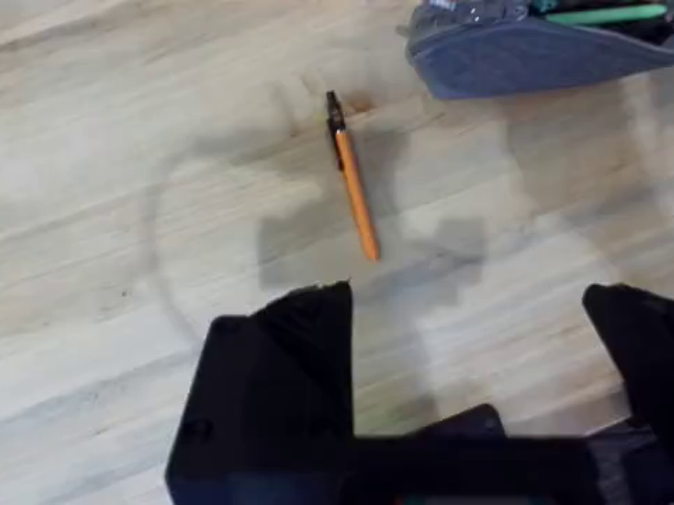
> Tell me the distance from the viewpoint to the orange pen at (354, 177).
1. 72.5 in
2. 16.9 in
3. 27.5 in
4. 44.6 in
2.
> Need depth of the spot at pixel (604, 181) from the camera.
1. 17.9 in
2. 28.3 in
1.
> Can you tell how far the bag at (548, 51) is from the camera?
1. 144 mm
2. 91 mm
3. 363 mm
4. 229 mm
3.
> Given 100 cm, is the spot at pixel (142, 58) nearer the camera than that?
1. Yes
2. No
1.
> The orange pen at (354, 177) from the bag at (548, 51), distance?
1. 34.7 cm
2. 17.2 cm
2.
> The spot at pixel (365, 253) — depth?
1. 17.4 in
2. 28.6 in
1.
